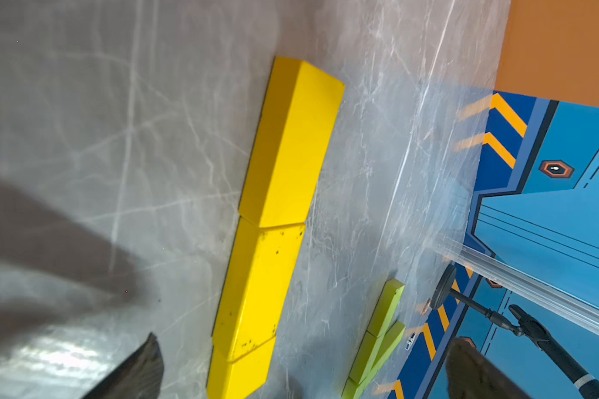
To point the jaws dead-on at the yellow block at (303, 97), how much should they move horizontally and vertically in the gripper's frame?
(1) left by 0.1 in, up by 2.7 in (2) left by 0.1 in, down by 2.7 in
1
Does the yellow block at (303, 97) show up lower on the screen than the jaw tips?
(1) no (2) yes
1
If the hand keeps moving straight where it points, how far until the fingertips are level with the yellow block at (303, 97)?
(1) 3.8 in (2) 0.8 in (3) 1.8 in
3
